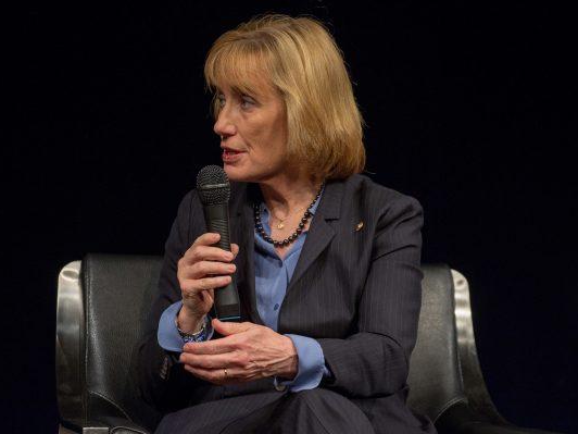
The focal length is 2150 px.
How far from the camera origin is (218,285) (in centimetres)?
353

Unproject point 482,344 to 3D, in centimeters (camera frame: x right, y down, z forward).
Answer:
(60, 39, 663)

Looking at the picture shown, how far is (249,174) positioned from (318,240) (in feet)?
0.63

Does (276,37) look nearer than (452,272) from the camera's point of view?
Yes

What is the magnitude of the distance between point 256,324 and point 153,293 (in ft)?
3.14

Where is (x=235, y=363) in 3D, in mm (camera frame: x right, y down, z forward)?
(-92, 250, 3657)

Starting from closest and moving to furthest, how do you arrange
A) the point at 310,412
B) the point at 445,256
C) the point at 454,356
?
the point at 310,412 → the point at 454,356 → the point at 445,256

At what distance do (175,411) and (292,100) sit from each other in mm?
649

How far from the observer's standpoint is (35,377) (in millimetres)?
5806

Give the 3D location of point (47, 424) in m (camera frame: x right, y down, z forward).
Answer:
(-0.66, 0.56, 5.83)

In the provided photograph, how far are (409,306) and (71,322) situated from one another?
910 millimetres

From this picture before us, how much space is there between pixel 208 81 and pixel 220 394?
677 mm

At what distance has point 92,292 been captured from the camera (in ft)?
15.5

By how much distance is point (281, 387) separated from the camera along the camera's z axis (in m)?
3.82

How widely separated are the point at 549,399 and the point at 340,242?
8.79ft

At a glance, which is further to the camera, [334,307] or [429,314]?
[429,314]

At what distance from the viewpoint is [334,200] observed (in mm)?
4351

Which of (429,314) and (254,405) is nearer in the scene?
(254,405)

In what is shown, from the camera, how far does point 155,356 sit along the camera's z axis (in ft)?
13.4

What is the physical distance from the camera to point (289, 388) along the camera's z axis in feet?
12.4

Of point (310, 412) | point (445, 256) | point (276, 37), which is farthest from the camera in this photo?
point (445, 256)

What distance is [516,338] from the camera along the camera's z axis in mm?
6691

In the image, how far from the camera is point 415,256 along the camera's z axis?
425cm
